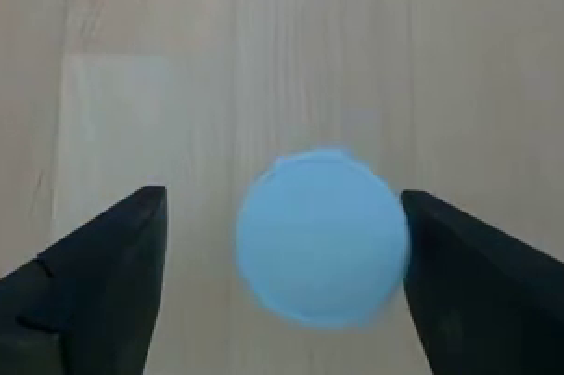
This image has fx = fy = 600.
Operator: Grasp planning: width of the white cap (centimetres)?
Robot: 3 cm
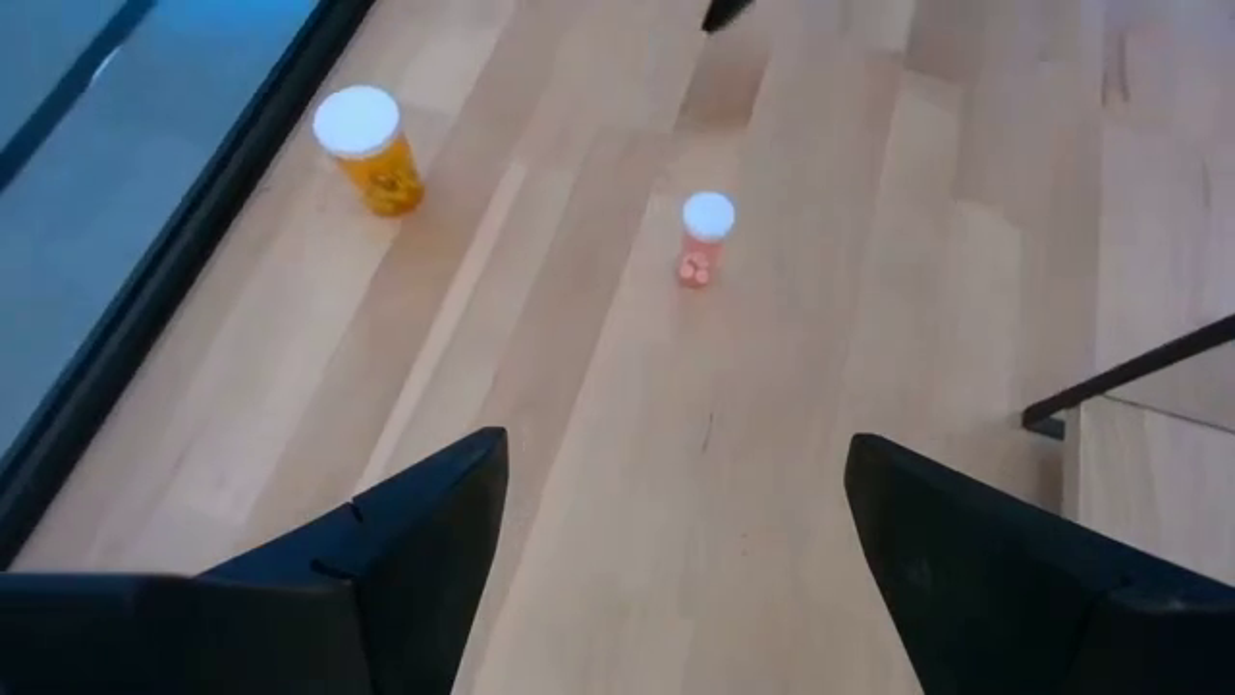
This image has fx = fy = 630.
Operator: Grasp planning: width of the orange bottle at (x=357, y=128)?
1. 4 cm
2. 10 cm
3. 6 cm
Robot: 1.
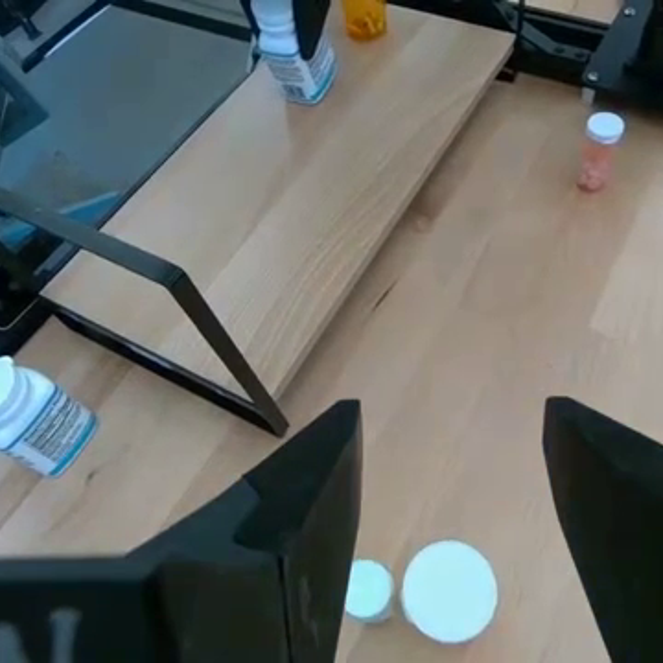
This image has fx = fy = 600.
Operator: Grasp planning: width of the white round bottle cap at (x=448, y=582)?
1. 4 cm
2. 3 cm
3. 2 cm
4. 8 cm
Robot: 1.
